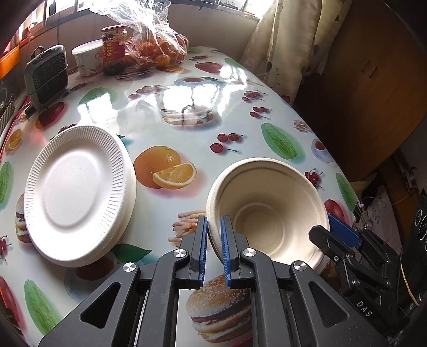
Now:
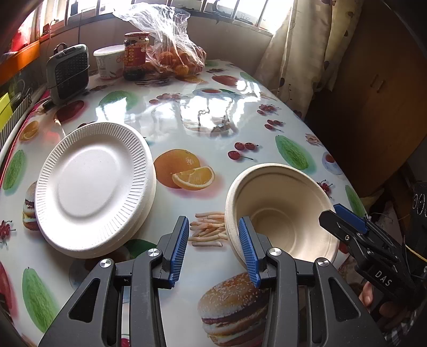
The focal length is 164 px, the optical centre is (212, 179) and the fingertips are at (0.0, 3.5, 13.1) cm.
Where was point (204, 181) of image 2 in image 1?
[185, 179]
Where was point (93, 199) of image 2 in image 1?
[77, 207]
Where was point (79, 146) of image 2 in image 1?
[60, 153]
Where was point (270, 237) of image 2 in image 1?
[253, 235]
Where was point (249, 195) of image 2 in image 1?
[233, 192]
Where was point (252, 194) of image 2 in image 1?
[236, 191]
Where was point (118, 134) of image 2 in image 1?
[95, 138]
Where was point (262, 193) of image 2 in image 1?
[245, 190]
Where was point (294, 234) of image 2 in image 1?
[282, 230]
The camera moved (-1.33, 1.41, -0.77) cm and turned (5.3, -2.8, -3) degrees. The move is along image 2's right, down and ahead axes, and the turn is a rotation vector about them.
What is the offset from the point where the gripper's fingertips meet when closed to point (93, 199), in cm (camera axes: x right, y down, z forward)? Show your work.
Same point in image 1: (77, 207)
Lens distortion: too large to triangulate
Estimated depth ~ 14.6 cm
Right of the camera ~ -13.2 cm
Down from the camera ~ 2.2 cm
Offset = (right, down, depth) - fingertips = (-13.2, 2.2, 14.6) - (0.0, 3.5, 13.1) = (-13.2, -1.3, 1.5) cm
Between the fingers? no
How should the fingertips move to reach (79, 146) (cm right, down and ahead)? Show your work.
Same point in image 1: (60, 153)
Lens distortion: too large to triangulate
Estimated depth ~ 16.9 cm
Right of the camera ~ -18.3 cm
Down from the camera ~ -4.5 cm
Offset = (right, down, depth) - fingertips = (-18.3, -4.5, 16.9) - (0.0, 3.5, 13.1) = (-18.3, -8.0, 3.8) cm
Between the fingers? no
